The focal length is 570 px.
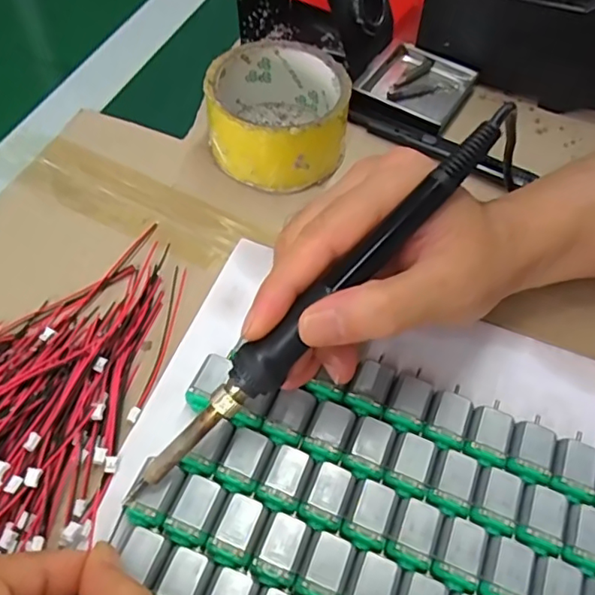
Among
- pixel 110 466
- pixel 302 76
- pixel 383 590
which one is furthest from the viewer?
pixel 302 76

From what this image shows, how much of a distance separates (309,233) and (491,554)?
15.3cm

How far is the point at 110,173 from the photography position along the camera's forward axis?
0.349 meters

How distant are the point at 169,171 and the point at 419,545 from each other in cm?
25.0

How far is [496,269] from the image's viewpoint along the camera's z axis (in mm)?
236

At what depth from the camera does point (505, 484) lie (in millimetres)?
248

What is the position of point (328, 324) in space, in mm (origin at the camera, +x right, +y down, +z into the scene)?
(12, 10, 212)

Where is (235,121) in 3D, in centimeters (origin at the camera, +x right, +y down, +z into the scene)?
(-3.4, -9.7, 31.4)

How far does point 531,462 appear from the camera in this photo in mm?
252

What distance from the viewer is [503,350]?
0.979 ft

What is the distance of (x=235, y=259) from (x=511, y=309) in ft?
0.505

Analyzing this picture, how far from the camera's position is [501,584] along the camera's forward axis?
0.225 meters

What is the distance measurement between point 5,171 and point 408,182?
0.832 ft

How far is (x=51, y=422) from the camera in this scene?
0.253 meters

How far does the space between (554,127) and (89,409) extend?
0.353 meters

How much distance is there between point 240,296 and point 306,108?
0.154 m

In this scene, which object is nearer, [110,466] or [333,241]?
[333,241]

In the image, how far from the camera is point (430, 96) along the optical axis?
40.2 centimetres

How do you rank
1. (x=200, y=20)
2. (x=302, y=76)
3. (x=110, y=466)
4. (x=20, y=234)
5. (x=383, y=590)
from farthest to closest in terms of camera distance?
1. (x=200, y=20)
2. (x=302, y=76)
3. (x=20, y=234)
4. (x=110, y=466)
5. (x=383, y=590)

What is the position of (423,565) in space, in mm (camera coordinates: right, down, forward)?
(50, 107, 228)

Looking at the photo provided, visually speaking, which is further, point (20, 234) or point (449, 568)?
point (20, 234)

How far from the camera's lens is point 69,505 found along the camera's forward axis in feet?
0.789

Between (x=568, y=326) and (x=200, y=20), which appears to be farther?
(x=200, y=20)
